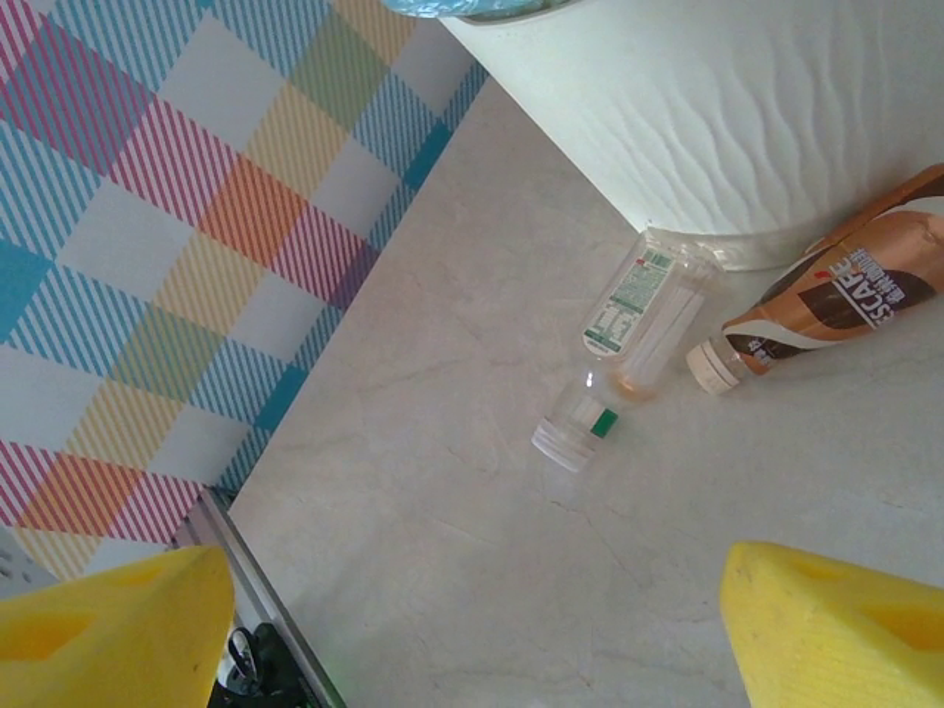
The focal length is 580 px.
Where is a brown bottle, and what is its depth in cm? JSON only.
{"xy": [876, 266], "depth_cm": 29.1}
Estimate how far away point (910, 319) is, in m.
0.321
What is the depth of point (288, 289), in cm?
66.3
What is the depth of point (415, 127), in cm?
68.9
